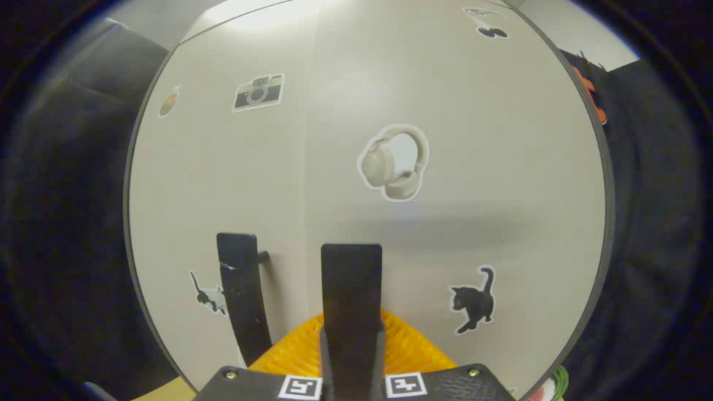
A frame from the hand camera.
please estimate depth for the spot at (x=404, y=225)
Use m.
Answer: roughly 0.144 metres
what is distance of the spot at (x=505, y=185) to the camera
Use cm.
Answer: roughly 13.4 centimetres
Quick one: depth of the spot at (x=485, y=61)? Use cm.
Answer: roughly 14.0 centimetres
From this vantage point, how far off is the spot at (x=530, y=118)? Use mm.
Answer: roughly 132 millimetres
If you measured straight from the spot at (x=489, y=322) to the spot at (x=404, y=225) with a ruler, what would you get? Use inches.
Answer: roughly 4.3 inches
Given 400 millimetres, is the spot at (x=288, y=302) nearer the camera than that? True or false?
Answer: true
